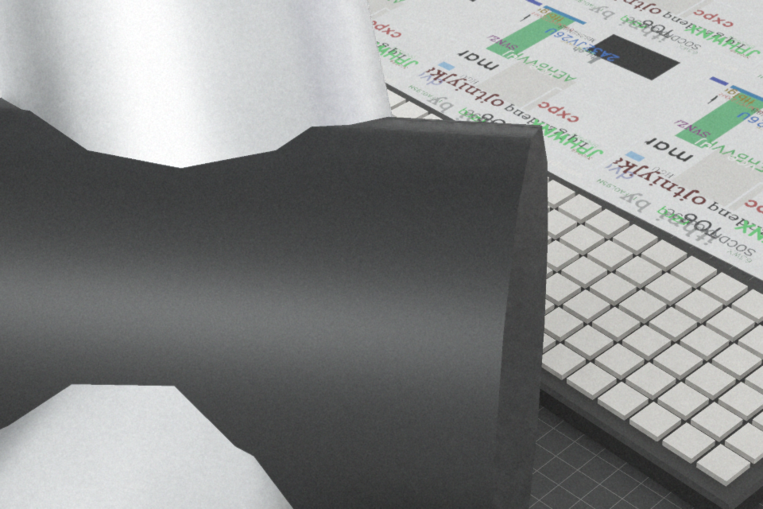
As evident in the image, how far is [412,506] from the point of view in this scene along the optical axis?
0.257m

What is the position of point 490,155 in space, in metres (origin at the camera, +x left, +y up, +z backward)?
(-0.018, 0.017, -0.275)

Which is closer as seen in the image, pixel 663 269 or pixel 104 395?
pixel 104 395

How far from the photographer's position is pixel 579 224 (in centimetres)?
84.3

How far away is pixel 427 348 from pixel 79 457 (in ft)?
0.187

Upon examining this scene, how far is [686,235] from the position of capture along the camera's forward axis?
2.162 metres

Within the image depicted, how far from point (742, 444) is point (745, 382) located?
0.043 meters

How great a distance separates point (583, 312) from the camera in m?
0.781

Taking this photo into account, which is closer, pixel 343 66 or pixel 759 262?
pixel 343 66

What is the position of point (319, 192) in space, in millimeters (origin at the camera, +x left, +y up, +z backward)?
(10, 10, -269)

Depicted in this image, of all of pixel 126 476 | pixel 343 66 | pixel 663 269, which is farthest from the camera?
pixel 663 269

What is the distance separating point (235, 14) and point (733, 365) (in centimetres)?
50.7

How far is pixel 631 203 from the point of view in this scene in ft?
7.301

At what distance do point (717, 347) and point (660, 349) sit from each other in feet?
0.086

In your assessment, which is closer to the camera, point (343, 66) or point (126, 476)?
point (126, 476)

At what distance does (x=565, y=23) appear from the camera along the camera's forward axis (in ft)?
8.622

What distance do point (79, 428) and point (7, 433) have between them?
0.55 inches

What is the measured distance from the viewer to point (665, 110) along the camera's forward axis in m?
2.407

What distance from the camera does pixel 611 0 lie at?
8.797ft

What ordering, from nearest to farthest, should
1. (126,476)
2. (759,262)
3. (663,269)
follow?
(126,476), (663,269), (759,262)

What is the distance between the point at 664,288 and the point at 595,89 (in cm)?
170.3

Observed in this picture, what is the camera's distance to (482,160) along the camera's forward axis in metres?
0.274

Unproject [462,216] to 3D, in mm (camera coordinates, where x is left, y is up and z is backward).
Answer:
(-13, 6, -262)
